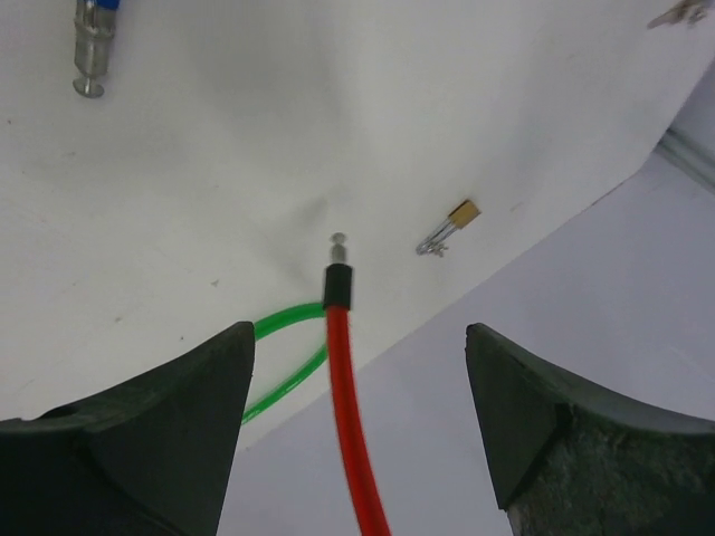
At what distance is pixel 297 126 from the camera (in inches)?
9.04

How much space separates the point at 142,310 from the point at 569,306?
0.591 meters

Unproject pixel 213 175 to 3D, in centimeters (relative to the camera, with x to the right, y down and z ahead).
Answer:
(-7.6, -5.0, 22.4)

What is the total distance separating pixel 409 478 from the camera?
616 millimetres

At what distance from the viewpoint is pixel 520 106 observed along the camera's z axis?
0.340 metres

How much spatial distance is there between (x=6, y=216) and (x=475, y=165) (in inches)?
12.66

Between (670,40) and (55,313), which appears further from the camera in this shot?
(670,40)

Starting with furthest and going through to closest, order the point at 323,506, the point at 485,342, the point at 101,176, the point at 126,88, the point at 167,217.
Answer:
the point at 323,506, the point at 167,217, the point at 101,176, the point at 126,88, the point at 485,342

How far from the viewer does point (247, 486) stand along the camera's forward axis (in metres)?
0.662

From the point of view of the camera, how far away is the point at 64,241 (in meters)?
0.203

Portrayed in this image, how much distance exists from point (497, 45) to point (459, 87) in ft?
0.106

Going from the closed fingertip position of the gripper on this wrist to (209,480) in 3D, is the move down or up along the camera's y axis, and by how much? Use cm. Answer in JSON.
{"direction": "down", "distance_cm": 3.1}

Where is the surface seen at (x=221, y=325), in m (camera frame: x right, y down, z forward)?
(-0.111, 0.041, 0.346)

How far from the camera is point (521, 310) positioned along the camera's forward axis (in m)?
0.668

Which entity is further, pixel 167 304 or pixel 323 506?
pixel 323 506

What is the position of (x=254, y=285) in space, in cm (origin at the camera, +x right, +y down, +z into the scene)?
(-8.0, 0.9, 32.6)

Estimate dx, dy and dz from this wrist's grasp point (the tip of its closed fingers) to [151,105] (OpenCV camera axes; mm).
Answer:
(-85, -87, 27)

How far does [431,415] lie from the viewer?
0.641 m

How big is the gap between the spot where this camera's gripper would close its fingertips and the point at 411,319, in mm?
495

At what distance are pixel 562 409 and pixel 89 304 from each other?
25.4 centimetres

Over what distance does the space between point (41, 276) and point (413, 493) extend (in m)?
0.552

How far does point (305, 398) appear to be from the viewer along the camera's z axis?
0.645 m

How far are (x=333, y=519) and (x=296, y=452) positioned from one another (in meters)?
0.107

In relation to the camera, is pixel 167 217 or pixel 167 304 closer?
pixel 167 217

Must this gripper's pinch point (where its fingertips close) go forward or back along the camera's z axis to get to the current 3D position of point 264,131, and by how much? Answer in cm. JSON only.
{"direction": "forward", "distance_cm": 7.0}

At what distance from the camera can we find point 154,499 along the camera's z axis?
77mm

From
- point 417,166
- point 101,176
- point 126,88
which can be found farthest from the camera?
point 417,166
